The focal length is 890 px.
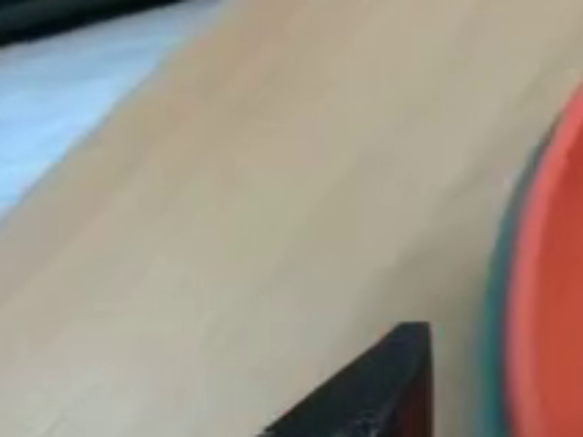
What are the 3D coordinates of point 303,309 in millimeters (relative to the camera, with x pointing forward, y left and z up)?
(219, -4, -22)

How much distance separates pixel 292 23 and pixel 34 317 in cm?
10.0

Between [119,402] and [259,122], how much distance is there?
7.7cm

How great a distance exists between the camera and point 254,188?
229mm

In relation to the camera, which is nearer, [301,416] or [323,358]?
[301,416]

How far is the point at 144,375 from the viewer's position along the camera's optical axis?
0.210m

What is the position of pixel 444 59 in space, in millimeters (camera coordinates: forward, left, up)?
(251, -44, 46)

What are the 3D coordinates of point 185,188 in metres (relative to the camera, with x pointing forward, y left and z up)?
(0.227, 0.025, 0.007)

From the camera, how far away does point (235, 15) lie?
24.6cm

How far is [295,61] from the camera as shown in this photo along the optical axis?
0.244 m

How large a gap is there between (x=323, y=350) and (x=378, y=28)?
3.68 inches

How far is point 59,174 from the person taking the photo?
0.732ft

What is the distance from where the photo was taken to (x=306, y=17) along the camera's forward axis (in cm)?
24.9

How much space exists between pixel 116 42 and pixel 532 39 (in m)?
0.198

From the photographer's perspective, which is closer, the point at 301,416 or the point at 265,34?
the point at 301,416

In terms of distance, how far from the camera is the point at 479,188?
23.7cm

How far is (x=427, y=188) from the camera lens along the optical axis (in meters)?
0.235

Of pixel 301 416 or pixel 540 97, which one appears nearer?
pixel 301 416

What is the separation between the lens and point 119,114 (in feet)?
0.758

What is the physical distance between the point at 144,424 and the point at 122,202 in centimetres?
5.3

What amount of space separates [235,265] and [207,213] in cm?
1.5
